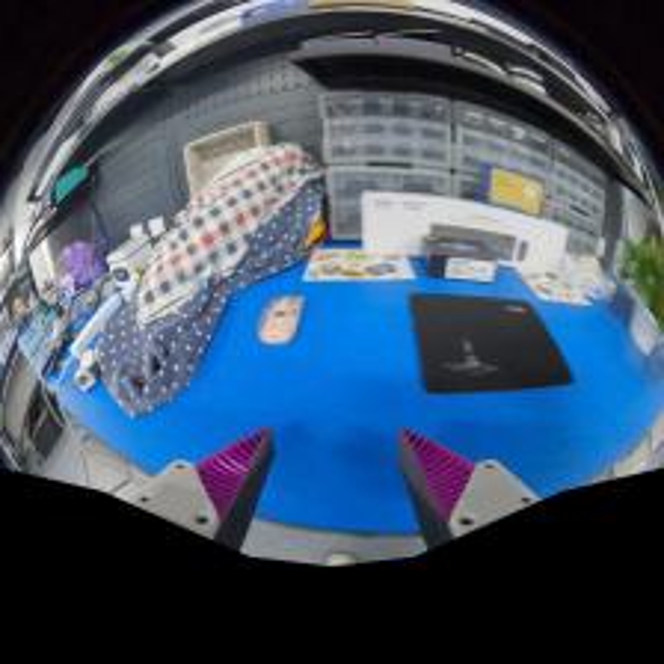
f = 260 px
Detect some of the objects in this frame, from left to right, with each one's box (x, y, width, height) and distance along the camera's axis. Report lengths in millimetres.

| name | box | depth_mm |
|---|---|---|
| checkered polka dot cloth | [98, 178, 225, 237] | 315 |
| checkered polka dot cloth | [136, 145, 184, 181] | 400 |
| pink computer mouse | [258, 296, 47, 48] | 379 |
| sticker sheet | [305, 249, 110, 33] | 532 |
| clear plastic drawer cabinet | [320, 92, 131, 77] | 425 |
| clear plastic drawer cabinet | [326, 166, 125, 74] | 521 |
| black mouse pad | [409, 293, 163, 101] | 327 |
| small black box | [421, 234, 74, 48] | 432 |
| small black box | [430, 222, 98, 39] | 479 |
| yellow box | [489, 169, 53, 47] | 390 |

